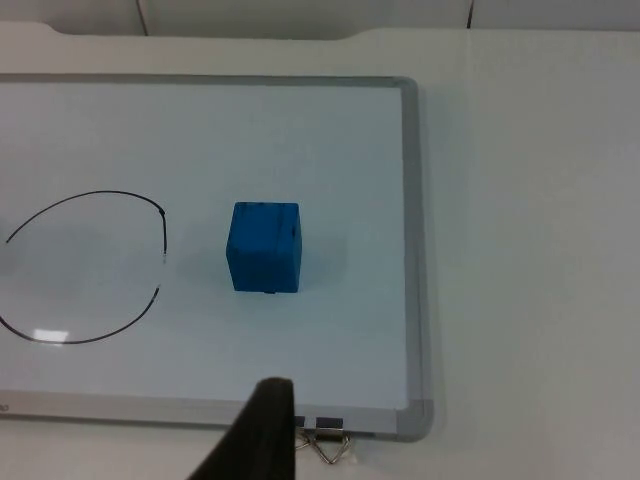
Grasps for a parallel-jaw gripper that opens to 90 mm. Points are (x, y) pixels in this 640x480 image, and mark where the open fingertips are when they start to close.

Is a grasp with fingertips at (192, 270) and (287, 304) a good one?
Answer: No

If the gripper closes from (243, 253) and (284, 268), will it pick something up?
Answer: No

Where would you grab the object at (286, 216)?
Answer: [[221, 251], [312, 253]]

